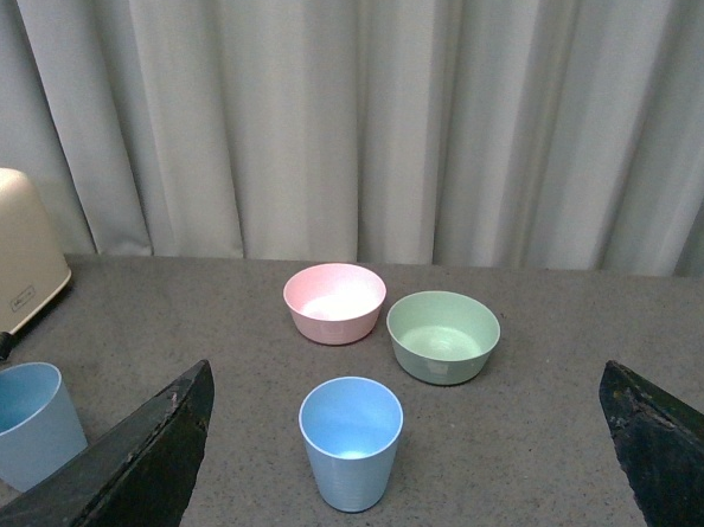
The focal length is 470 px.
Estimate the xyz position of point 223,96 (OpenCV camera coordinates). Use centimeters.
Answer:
(-16.6, -21.6, 61.2)

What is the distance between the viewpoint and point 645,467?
0.277 ft

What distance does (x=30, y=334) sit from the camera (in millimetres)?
563

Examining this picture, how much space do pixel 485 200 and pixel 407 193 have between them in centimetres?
11.5

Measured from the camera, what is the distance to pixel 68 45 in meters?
0.549

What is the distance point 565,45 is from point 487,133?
0.137 meters

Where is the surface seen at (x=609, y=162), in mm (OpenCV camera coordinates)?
(341, -134, 617)

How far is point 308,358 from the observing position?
1.709 ft

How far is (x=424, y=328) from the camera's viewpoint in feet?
1.814

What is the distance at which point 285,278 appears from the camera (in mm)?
662

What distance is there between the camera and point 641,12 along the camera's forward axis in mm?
529

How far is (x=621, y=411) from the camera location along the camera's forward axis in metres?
0.091

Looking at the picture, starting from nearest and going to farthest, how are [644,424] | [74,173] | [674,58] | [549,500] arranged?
[644,424]
[549,500]
[674,58]
[74,173]

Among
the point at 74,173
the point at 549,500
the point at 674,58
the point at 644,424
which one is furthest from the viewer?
the point at 74,173

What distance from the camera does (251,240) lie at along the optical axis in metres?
0.716

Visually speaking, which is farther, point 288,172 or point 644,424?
point 288,172

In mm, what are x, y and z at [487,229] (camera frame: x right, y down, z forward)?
(197, -50, 684)

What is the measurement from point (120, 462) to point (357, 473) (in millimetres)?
285

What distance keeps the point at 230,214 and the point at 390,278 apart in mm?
248

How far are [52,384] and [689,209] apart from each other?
2.494 feet

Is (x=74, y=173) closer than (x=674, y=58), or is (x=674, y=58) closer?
(x=674, y=58)

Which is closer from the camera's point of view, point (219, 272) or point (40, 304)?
point (40, 304)

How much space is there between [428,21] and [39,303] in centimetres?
57.5
